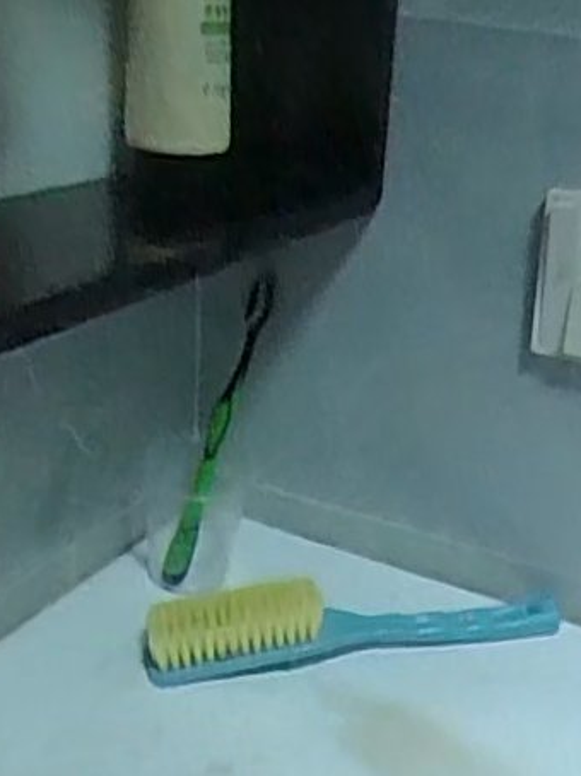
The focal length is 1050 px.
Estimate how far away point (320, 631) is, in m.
0.557
